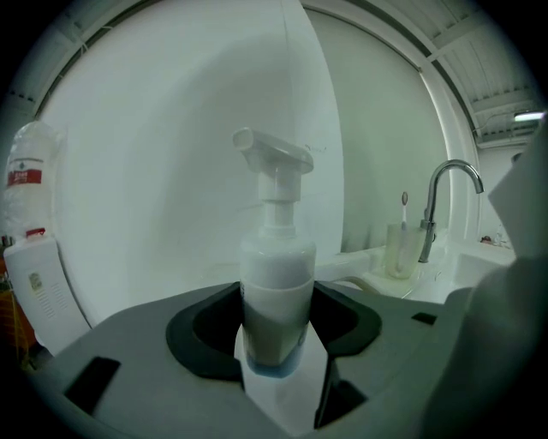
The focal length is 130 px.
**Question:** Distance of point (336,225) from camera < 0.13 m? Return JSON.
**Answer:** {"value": false}

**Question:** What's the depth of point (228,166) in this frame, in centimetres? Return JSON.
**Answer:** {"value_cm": 19.4}

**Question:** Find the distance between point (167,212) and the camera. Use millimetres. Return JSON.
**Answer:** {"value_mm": 186}

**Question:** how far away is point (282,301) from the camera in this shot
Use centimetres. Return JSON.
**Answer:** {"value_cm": 6.2}

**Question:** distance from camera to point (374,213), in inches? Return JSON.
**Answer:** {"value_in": 15.9}

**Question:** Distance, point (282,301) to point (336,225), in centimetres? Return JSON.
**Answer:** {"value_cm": 20.6}

